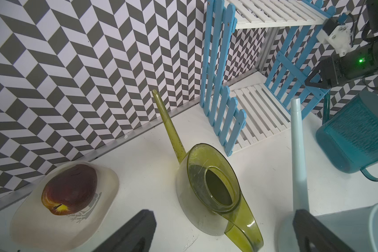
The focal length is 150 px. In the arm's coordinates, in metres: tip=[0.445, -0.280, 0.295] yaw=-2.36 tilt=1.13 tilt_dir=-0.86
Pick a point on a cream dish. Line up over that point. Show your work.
Cream dish: pixel (40, 229)
Where the gripper would land: (190, 235)
Error right in the image ≈ -0.284 m
Error up in the image ≈ 0.007 m
Image right, in the arm's axes = (cos(yaw), sin(yaw)) = (cos(-2.36), sin(-2.36)) = (-0.710, -0.704)
Image up, in the arm's axes = (-sin(yaw), cos(yaw)) = (0.704, -0.710)
Move = error right · image right + error up · image up = -0.284 · (-0.710, -0.704) + 0.007 · (0.704, -0.710) = (0.207, 0.195) m
Target = tip + move = (0.445, -0.280) + (0.207, 0.195) = (0.652, -0.085) m
Length of the move = √(0.207² + 0.195²) = 0.284 m
Lined up already (within 0.02 m)? 0.284 ≥ 0.02, so no
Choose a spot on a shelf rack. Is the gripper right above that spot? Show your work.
Shelf rack: pixel (273, 11)
Where the gripper would land: (190, 235)
Error right in the image ≈ 0.139 m
Error up in the image ≈ 0.369 m
Image right, in the arm's axes = (cos(yaw), sin(yaw)) = (cos(-2.36), sin(-2.36)) = (-0.710, -0.704)
Image up, in the arm's axes = (-sin(yaw), cos(yaw)) = (0.704, -0.710)
Move = error right · image right + error up · image up = 0.139 · (-0.710, -0.704) + 0.369 · (0.704, -0.710) = (0.161, -0.360) m
Target = tip + move = (0.445, -0.280) + (0.161, -0.360) = (0.606, -0.640) m
Length of the move = √(0.161² + (-0.360)²) = 0.394 m
Lined up (within 0.02 m)? 0.394 ≥ 0.02, so no
